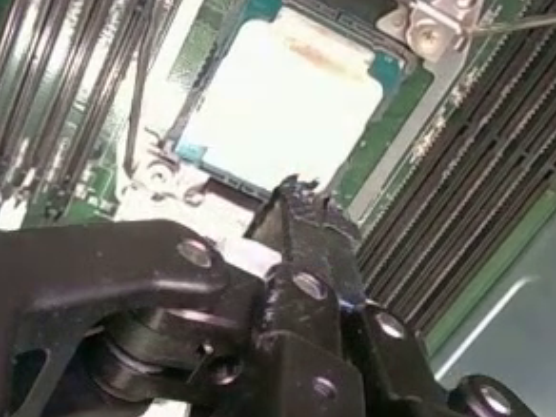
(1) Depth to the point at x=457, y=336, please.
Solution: 25.5 cm.
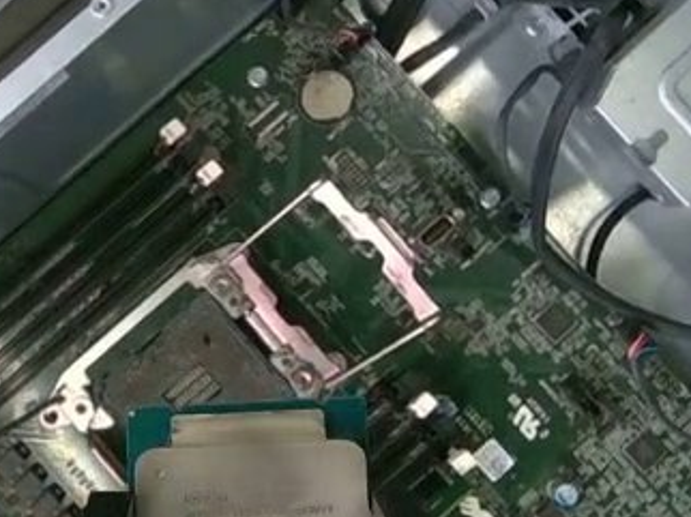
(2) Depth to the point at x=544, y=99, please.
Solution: 35.8 cm.
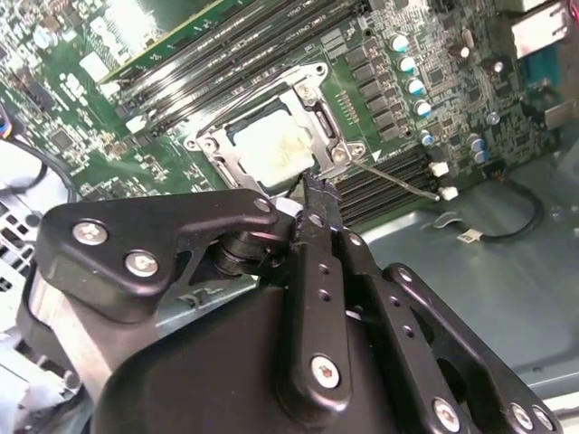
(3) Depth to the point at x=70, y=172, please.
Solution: 24.8 cm.
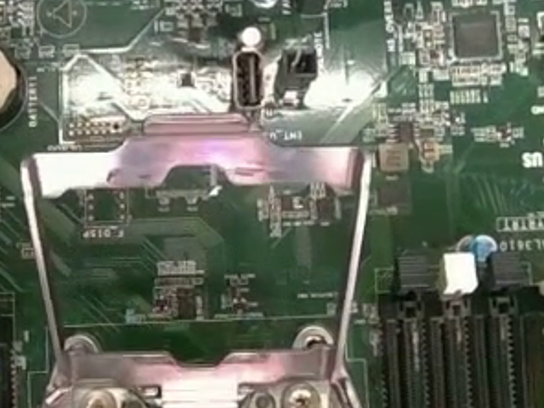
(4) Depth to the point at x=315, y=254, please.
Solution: 17.7 cm.
